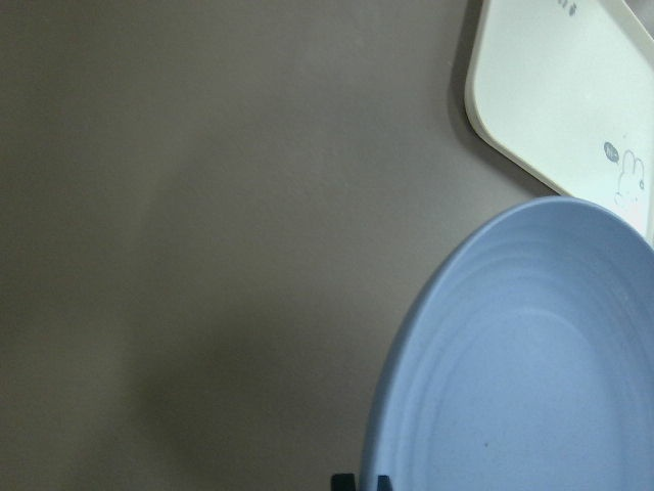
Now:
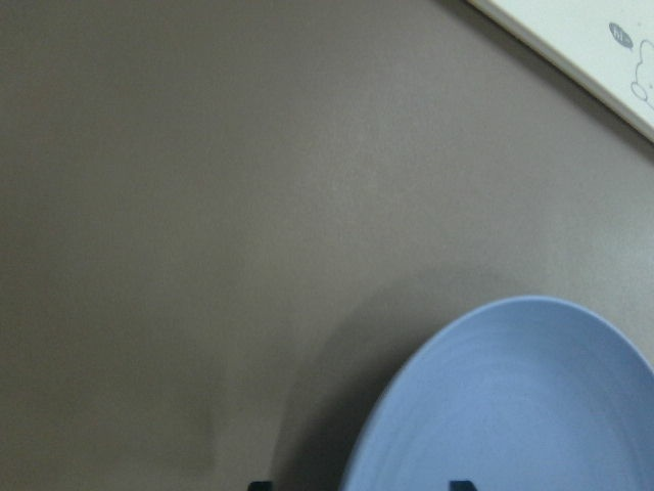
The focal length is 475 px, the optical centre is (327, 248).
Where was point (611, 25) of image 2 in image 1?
[605, 144]
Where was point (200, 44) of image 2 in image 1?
[332, 254]
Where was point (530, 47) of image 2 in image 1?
[549, 183]
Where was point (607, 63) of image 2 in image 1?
[600, 180]
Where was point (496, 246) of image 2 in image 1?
hidden
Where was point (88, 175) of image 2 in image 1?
[269, 388]
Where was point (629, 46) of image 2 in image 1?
[616, 160]
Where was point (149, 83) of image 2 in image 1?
[301, 299]
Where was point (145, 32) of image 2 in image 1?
[296, 255]
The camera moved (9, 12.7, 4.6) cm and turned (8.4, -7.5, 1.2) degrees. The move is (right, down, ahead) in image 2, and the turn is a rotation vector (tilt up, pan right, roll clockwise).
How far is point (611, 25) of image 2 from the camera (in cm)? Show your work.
In image 1: (605, 144)
Lens distortion: small
Without the rotation = (605, 144) rotated by (-8.4, 7.5, -1.2) degrees = (686, 202)
Parallax in y = 202 - 25 = 177 px
Pixels from centre = 202 - 248 = -46 px
Depth = (focal length * move down - pixels from centre * move ahead) / parallax = (475 * 12.7 - (-46) * 4.6) / 177 = (6032.5 - (-211.6)) / 177 = 6244.1 / 177 = 35.3 cm
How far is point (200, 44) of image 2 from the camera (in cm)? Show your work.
In image 1: (332, 254)
Lens distortion: small
Without the rotation = (332, 254) rotated by (-8.4, 7.5, -1.2) degrees = (396, 324)
Parallax in y = 324 - 44 = 280 px
Pixels from centre = 324 - 248 = 76 px
Depth = (focal length * move down - pixels from centre * move ahead) / parallax = (475 * 12.7 - 76 * 4.6) / 280 = (6032.5 - 349.6) / 280 = 5682.9 / 280 = 20.3 cm
